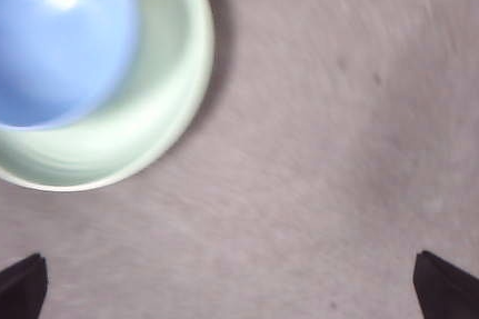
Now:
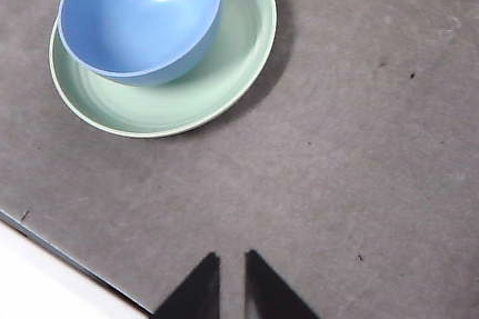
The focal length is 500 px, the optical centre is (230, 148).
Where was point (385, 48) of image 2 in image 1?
[343, 45]
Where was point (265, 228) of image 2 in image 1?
[223, 279]
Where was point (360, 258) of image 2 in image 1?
[333, 306]
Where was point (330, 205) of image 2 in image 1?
[294, 246]
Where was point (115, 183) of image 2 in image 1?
[45, 238]
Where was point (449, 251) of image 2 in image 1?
hidden
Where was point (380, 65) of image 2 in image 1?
[339, 66]
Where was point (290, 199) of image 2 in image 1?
[249, 243]
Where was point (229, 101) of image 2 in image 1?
[165, 132]
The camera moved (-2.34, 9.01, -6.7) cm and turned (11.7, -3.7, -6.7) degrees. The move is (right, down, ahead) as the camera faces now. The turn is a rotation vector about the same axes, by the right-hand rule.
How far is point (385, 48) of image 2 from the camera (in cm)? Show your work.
In image 1: (343, 45)
Lens distortion: small
Without the rotation = (343, 45) rotated by (-11.7, 3.7, 6.7) degrees = (380, 163)
Disparity in y = 163 - 48 = 115 px
Pixels from centre = 163 - 148 = 15 px
Depth = (focal length * move down - pixels from centre * move ahead) / disparity = (500 * 9.01 - 15 * (-6.7)) / 115 = (4505 - (-100.5)) / 115 = 4605.5 / 115 = 40.0 cm
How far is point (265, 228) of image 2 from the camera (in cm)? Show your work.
In image 1: (223, 279)
Lens distortion: small
Without the rotation = (223, 279) rotated by (-11.7, 3.7, 6.7) degrees = (233, 396)
Disparity in y = 396 - 228 = 168 px
Pixels from centre = 396 - 148 = 248 px
Depth = (focal length * move down - pixels from centre * move ahead) / disparity = (500 * 9.01 - 248 * (-6.7)) / 168 = (4505 - (-1661.6)) / 168 = 6166.6 / 168 = 36.7 cm
